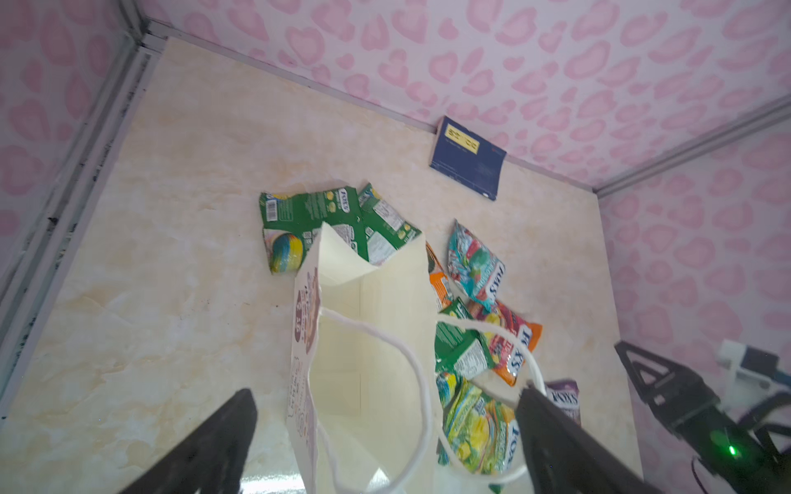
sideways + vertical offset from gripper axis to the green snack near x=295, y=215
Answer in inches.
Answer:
It's 5.8 in to the left and 3.1 in down in the gripper's frame.
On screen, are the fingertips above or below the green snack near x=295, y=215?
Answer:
The fingertips appear below the green snack near x=295, y=215 in the picture.
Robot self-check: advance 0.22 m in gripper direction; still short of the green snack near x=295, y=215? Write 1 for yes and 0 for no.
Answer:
1
